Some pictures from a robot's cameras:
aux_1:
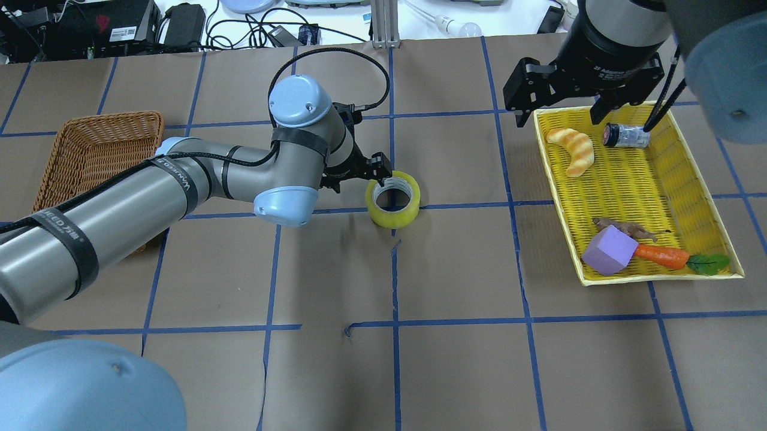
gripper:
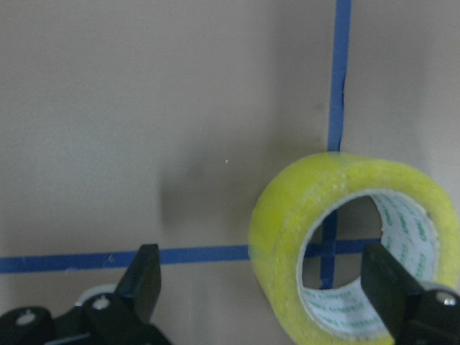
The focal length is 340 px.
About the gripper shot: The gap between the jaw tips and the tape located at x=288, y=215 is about 2.3 cm.
